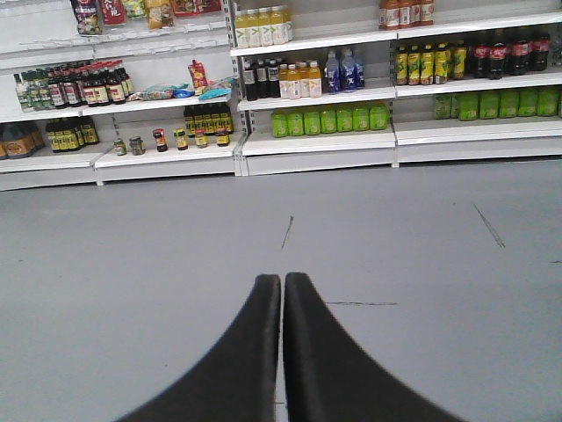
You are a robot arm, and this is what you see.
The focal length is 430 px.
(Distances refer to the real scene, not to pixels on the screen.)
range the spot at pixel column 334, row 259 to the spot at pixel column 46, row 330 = 1.09 meters
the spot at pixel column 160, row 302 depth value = 1.63 meters
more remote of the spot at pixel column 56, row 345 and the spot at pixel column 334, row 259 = the spot at pixel column 334, row 259
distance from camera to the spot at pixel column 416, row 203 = 2.09 meters
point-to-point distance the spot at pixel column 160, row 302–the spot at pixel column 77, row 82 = 1.71 meters
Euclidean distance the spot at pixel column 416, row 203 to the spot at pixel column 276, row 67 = 1.12 meters
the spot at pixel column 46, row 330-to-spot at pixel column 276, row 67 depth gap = 0.95 meters
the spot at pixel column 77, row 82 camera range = 2.68 meters
